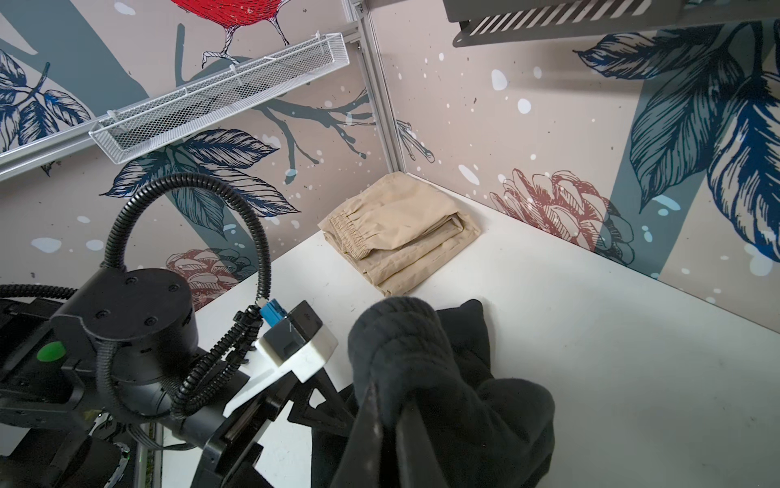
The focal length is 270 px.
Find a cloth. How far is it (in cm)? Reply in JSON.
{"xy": [399, 229], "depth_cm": 56.5}
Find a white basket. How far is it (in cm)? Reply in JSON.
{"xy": [136, 129], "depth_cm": 47.7}
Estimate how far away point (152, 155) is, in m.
0.539
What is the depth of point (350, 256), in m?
0.595
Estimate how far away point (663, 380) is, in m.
0.312
